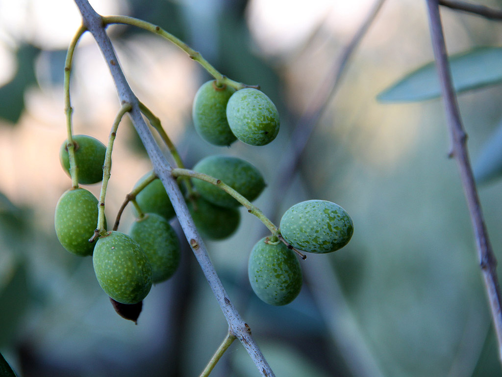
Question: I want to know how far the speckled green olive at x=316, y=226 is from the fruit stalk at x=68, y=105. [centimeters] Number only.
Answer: 7.8

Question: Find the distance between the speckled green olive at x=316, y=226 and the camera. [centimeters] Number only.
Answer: 14.5

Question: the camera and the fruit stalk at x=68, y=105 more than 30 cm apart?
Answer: no

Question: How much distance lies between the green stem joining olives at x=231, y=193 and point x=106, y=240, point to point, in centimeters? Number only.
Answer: 3.5

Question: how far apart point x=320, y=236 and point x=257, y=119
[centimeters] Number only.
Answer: 3.6

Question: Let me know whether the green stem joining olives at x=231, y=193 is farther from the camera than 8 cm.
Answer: yes

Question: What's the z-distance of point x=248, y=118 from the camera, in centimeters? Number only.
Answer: 15.7

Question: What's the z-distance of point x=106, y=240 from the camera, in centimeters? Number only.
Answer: 15.0

